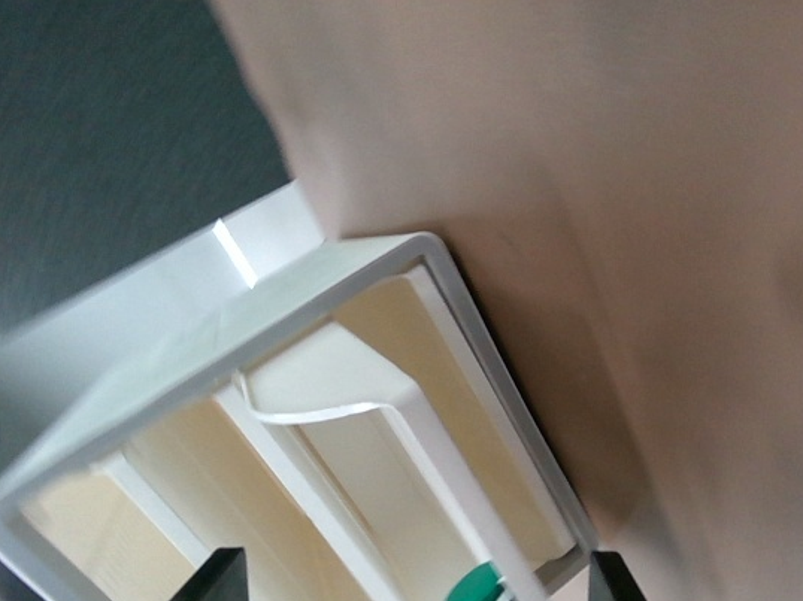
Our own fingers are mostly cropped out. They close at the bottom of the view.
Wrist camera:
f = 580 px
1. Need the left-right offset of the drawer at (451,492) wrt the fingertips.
Right 0.9 cm.
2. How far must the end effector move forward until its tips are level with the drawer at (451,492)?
8.0 cm.
